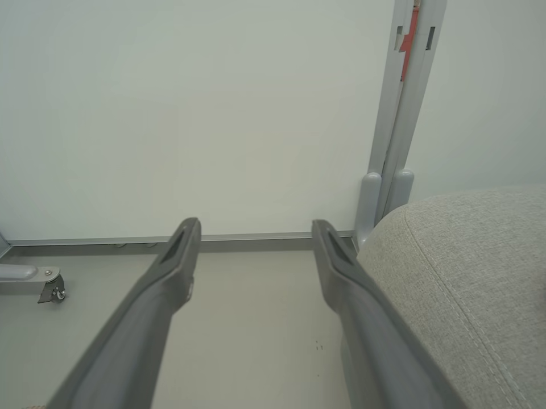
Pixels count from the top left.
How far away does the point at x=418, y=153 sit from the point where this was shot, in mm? Approximately 580 millimetres
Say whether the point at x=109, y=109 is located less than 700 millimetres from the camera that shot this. Yes
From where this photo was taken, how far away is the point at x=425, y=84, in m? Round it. Approximately 0.51 metres
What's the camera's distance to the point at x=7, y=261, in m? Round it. Approximately 0.72 metres
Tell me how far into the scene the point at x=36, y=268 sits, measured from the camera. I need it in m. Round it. Approximately 0.59 metres
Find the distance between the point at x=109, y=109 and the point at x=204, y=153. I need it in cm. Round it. Approximately 20 centimetres
